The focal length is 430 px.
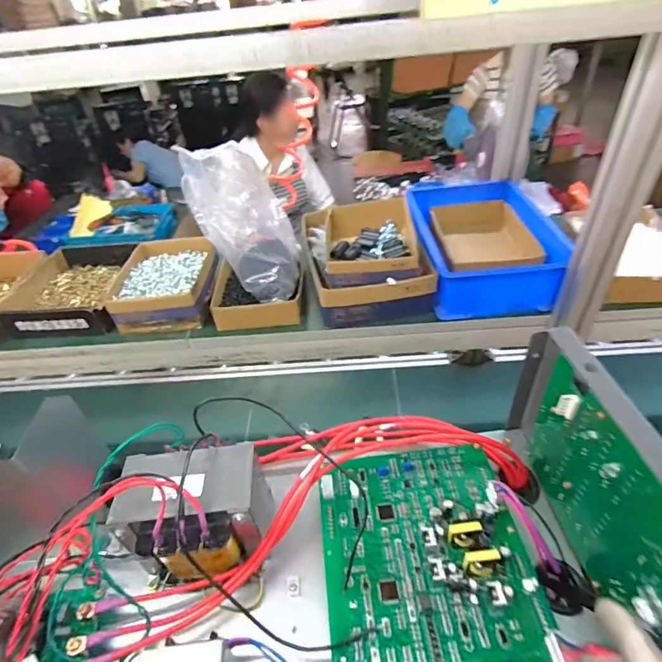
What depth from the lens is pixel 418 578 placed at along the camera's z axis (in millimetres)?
356

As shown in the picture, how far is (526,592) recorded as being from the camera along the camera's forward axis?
0.339 m

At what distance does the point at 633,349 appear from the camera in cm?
119.7

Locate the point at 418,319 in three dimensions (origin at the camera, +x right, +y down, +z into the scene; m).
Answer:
(0.135, -0.018, 0.655)

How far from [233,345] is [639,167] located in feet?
1.841

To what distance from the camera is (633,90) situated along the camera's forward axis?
424 millimetres

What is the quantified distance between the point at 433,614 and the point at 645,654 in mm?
145

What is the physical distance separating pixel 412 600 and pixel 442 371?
83.7cm

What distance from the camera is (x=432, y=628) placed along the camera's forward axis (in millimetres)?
329

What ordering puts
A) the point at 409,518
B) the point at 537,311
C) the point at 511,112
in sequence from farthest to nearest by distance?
the point at 511,112 > the point at 537,311 > the point at 409,518

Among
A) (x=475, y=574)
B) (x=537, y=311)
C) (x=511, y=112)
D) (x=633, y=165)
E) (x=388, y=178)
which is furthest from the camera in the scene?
(x=388, y=178)

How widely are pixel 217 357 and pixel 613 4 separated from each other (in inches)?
24.32

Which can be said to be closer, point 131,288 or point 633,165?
point 633,165

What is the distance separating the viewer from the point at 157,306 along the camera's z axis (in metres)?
0.626

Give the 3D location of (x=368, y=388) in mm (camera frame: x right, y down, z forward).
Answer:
(107, 162, 1207)

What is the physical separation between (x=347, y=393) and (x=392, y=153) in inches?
79.13

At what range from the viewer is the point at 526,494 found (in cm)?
42.7

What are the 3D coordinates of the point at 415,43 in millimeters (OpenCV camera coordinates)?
(71, -243, 360)

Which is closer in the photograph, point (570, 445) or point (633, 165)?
point (570, 445)

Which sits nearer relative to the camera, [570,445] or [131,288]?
[570,445]

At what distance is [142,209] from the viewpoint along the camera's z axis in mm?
1894

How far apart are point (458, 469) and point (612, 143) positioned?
0.386 meters

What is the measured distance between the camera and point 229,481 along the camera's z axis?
37.5 centimetres
